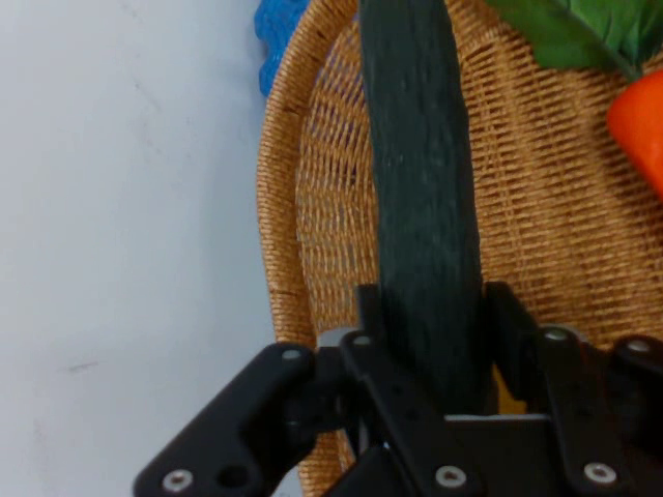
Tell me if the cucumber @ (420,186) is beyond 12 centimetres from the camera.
yes
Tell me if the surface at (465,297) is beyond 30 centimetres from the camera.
no
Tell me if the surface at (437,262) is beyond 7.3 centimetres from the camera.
yes
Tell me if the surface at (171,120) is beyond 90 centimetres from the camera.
no
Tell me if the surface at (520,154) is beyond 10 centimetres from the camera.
yes
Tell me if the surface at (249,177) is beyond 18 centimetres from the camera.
yes
